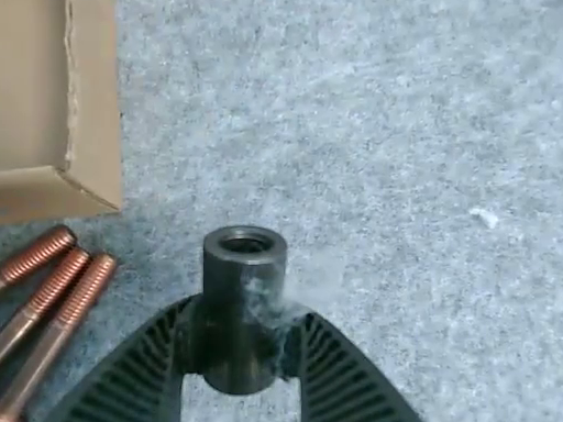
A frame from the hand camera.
Pick the farther one: the grey worktop near (400, 118) or the dark sleeve near (244, 271). the grey worktop
The spot at pixel (230, 292) — depth in centimetres? 10.5 cm
For my depth test, please say which of the spot at pixel (523, 189) and the spot at pixel (79, 4) is the farther object. the spot at pixel (523, 189)
